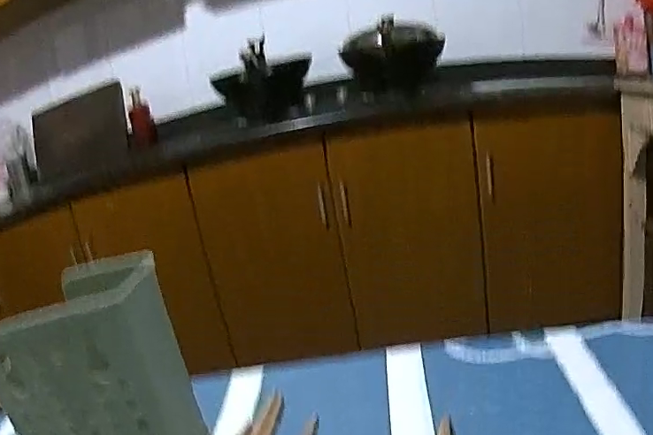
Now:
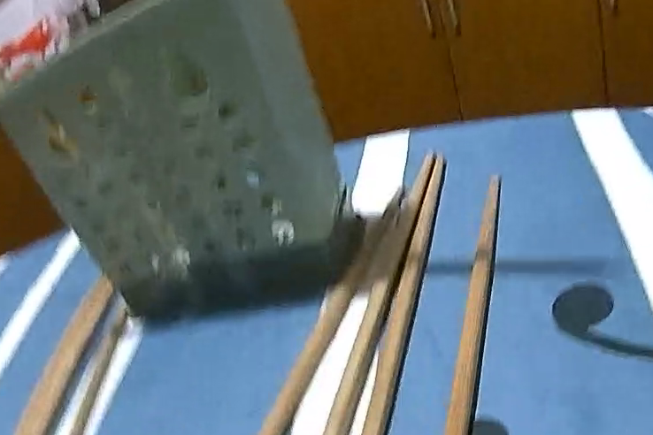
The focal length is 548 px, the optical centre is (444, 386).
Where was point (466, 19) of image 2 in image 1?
[357, 213]
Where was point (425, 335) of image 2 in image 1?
out of view
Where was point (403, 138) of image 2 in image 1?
[259, 374]
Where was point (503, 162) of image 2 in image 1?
[326, 401]
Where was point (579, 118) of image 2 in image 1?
[390, 359]
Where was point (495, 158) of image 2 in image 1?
[322, 397]
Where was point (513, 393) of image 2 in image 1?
out of view
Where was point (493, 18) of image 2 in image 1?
[381, 211]
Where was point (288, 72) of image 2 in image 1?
[162, 355]
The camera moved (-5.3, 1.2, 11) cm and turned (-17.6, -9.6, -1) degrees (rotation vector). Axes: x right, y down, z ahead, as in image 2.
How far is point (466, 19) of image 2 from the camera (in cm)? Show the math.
Match in image 1: (357, 213)
Lens distortion: too large to triangulate
Estimated depth ≈ 109.4 cm
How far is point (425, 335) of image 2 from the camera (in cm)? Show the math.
Match in image 1: out of view, so can't triangulate
Estimated depth ≈ 20.6 cm
